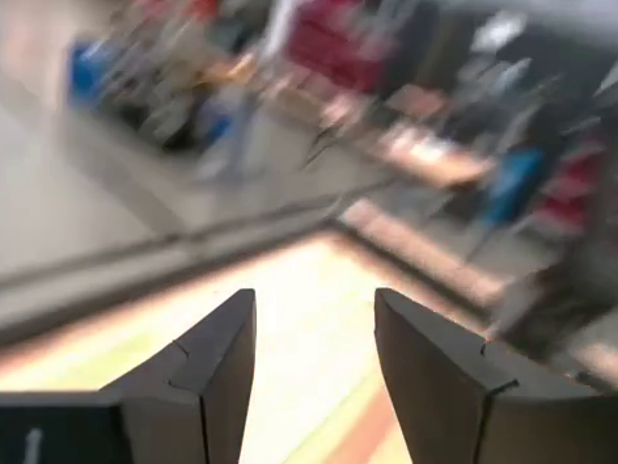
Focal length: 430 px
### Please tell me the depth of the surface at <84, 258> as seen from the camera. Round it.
177 cm

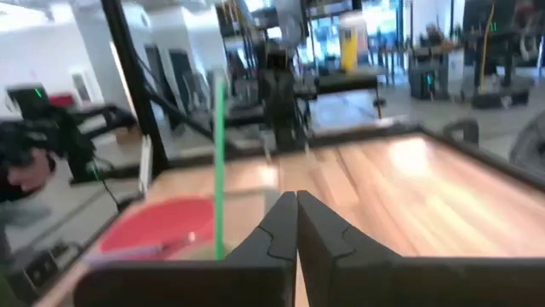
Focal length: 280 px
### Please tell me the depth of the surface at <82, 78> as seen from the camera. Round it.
448 cm

